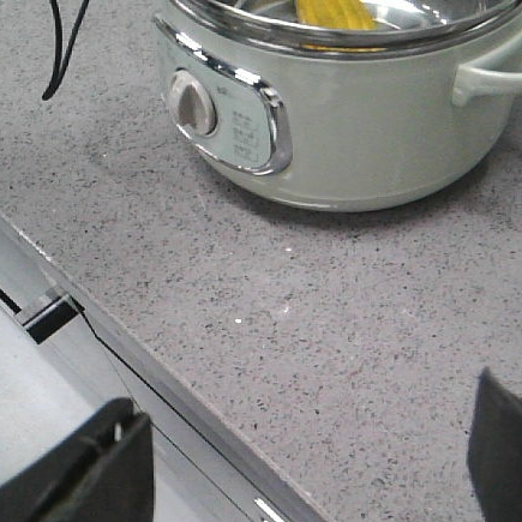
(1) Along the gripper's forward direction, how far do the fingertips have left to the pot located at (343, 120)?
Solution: 23.2 centimeters
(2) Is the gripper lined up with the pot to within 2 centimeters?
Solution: No
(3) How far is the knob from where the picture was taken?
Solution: 34.3 centimeters
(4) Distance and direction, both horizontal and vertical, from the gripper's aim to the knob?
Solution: Left: 6.7 centimeters, up: 4.3 centimeters
